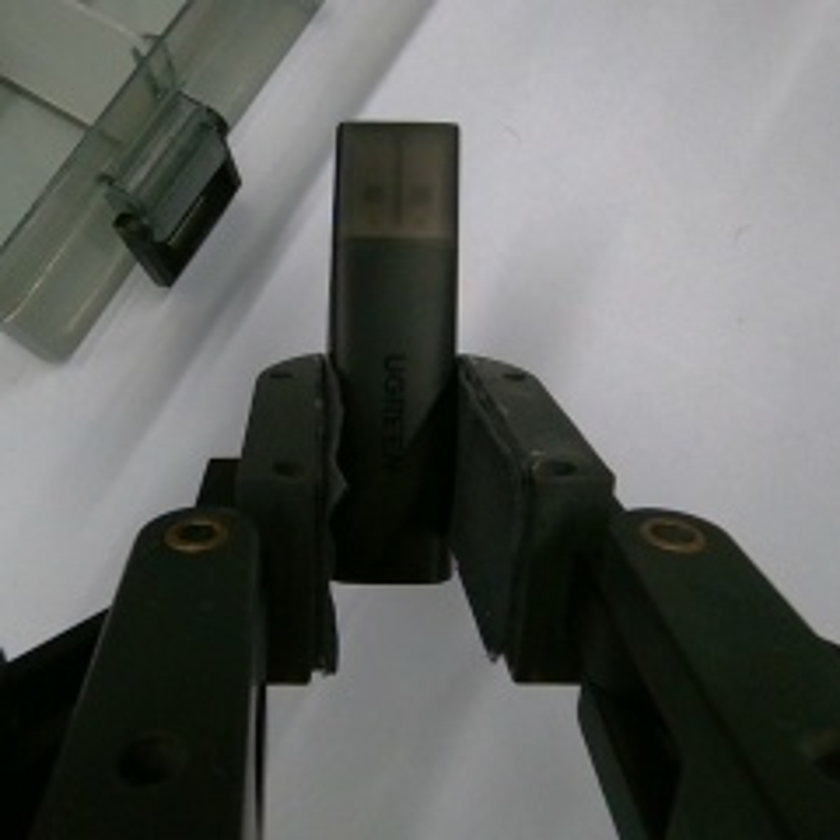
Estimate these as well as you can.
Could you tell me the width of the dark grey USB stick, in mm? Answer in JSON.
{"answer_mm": 15}
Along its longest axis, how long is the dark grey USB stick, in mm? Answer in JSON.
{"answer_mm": 55}
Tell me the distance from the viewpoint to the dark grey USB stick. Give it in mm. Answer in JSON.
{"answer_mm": 89}
